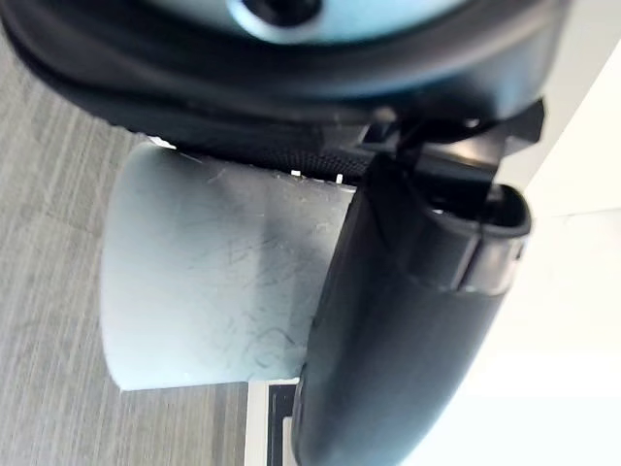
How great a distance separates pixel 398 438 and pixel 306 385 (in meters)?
0.026

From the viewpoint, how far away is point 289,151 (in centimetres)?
7.2

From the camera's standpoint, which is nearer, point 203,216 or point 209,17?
point 209,17

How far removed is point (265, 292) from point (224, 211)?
27 mm

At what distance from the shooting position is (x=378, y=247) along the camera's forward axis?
6.1 cm

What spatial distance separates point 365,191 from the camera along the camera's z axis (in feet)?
0.214

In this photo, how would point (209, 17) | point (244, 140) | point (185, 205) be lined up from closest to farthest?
point (209, 17), point (244, 140), point (185, 205)

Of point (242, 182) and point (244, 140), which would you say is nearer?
point (244, 140)

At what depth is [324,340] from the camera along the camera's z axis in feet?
0.245

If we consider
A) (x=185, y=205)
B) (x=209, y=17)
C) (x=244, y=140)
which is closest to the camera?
(x=209, y=17)

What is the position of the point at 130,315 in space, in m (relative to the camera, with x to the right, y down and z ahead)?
(-0.054, 0.020, 0.082)

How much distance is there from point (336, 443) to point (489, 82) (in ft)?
0.281

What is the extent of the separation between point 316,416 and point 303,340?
0.021m

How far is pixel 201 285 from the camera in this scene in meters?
0.086

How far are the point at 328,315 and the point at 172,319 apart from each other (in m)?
0.046

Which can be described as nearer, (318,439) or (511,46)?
(511,46)

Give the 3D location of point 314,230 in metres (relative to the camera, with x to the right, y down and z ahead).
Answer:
(-0.003, -0.004, 0.093)

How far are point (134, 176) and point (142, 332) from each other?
44mm

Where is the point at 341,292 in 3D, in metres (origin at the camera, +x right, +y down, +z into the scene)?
(0.004, 0.012, 0.070)

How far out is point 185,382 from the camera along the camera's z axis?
3.41 inches

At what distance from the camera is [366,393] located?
69 millimetres

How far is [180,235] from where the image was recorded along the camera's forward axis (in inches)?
3.33

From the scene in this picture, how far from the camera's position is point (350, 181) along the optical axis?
0.317ft
